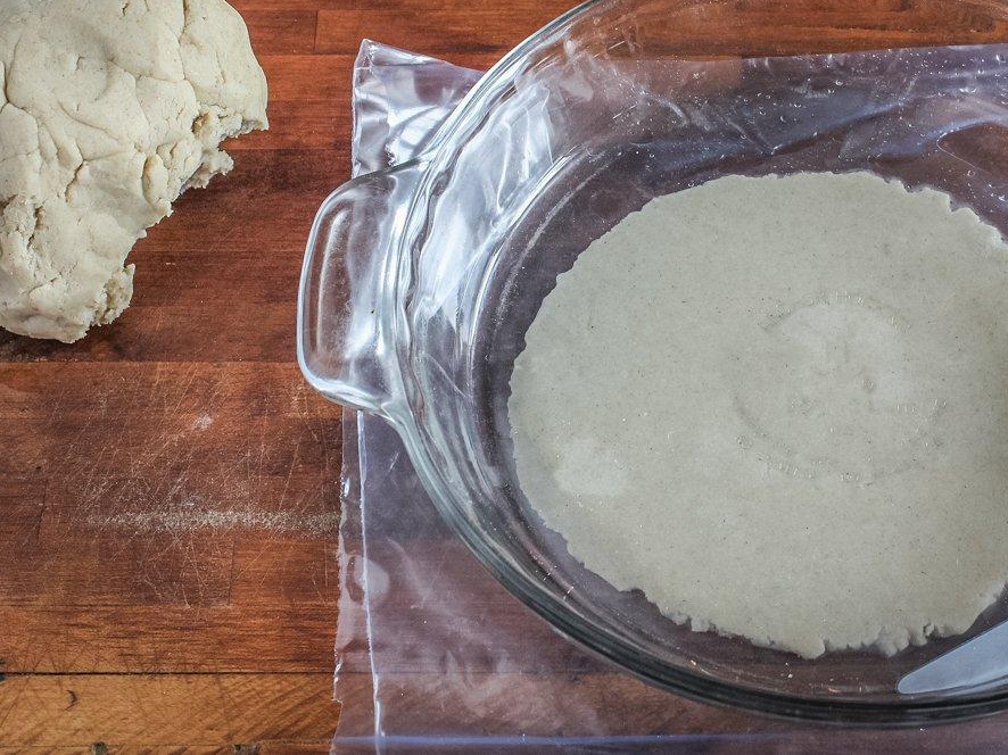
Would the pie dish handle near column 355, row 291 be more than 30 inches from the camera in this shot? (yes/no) No
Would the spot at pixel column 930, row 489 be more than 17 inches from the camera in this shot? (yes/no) Yes
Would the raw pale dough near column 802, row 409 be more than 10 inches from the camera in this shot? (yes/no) Yes
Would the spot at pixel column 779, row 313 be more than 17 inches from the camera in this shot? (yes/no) Yes
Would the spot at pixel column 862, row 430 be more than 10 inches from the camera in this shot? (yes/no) Yes
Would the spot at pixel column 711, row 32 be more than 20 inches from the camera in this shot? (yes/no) Yes
